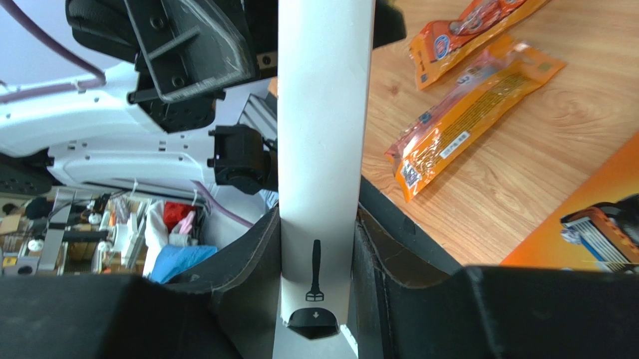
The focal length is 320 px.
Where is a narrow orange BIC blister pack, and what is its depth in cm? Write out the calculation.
Position in the image: (511, 69)
Edges: (450, 91), (485, 131)
Apparent span = sqrt((485 - 450)^2 + (131 - 91)^2) = 53 px
Actual span ≈ 5.2 cm
Depth = focal length * actual span / apparent span = 320 * 5.2 / 53 = 31.4 cm
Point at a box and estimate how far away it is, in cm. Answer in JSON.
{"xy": [584, 240], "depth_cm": 22.4}
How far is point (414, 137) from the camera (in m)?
0.342
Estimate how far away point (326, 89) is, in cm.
10.7
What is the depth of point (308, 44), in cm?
10.2
